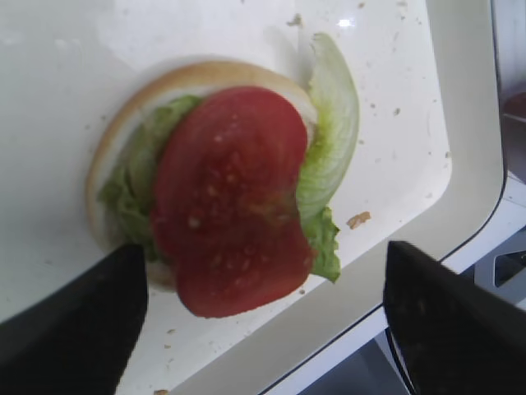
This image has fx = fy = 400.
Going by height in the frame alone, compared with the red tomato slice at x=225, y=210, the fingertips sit lower.
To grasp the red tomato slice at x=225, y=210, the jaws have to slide left.
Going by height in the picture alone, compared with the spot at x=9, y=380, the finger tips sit higher.
